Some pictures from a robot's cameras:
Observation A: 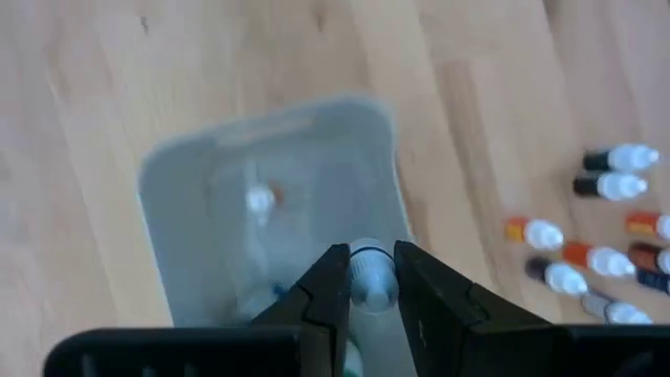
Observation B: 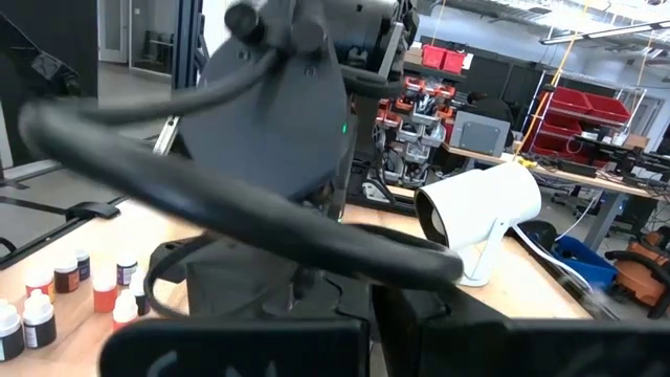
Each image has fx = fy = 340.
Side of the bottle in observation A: right.
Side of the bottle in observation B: left.
